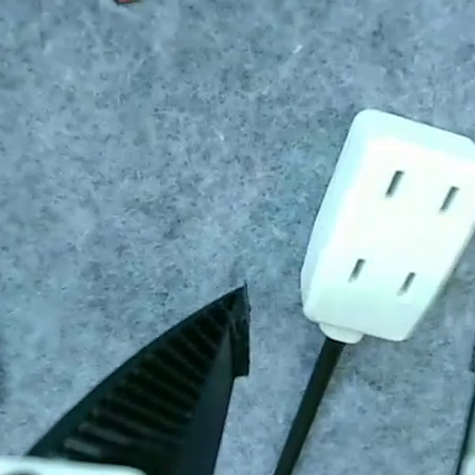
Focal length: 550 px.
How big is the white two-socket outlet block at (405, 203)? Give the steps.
Physical size ≈ 5.4 cm
Opposite edges: (353, 342), (434, 128)
Size in pixels = √((434 - 353)² + (342 - 128)²) = 229 px
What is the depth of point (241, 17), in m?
0.119
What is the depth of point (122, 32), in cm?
12.1
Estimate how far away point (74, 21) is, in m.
0.120
